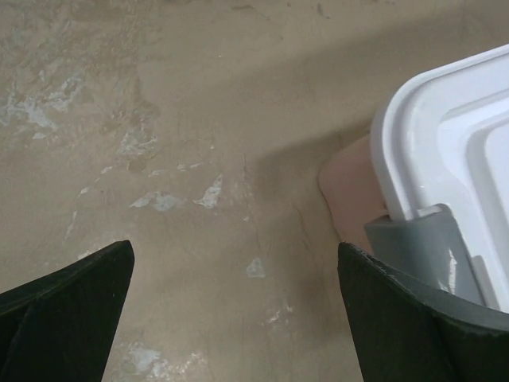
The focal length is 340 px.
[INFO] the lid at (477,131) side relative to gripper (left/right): Right.
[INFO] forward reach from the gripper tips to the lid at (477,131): 1.5 inches.
